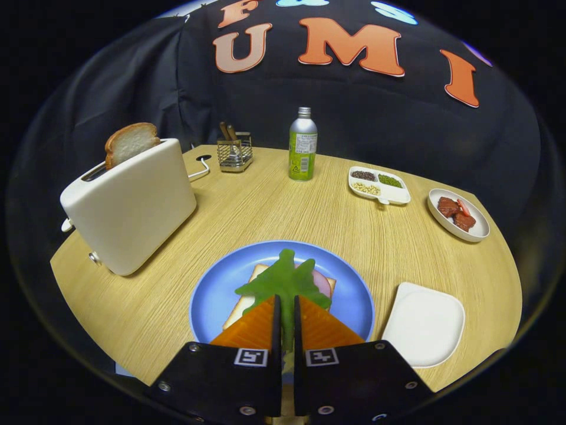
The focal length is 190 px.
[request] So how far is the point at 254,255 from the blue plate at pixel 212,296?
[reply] Approximately 0.083 m.
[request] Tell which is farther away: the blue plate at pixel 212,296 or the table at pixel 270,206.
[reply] The table.
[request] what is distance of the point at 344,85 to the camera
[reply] Approximately 0.506 m.
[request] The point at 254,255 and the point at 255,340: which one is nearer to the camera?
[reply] The point at 255,340.
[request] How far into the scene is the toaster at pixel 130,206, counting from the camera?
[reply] Approximately 0.201 m.
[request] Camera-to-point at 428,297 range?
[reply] Approximately 0.190 m.
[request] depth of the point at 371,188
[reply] Approximately 0.435 m.
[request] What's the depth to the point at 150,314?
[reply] Approximately 0.174 m.
